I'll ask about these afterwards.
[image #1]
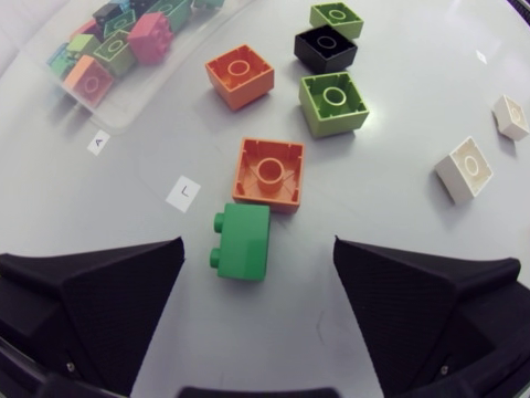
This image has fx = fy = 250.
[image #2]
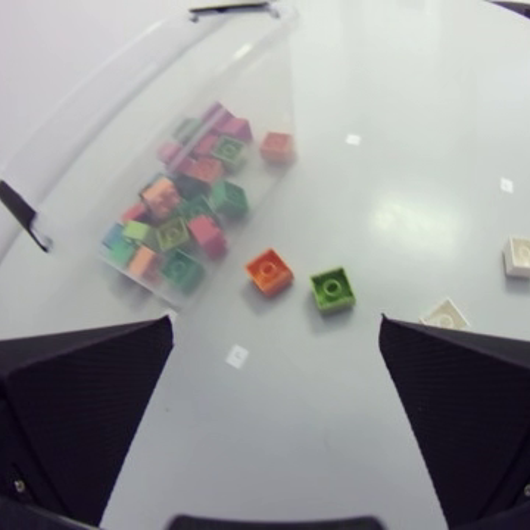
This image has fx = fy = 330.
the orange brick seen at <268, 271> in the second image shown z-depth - 30.4cm
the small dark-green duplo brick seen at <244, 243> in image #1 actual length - 3.1cm
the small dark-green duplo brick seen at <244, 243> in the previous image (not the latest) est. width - 1.9cm
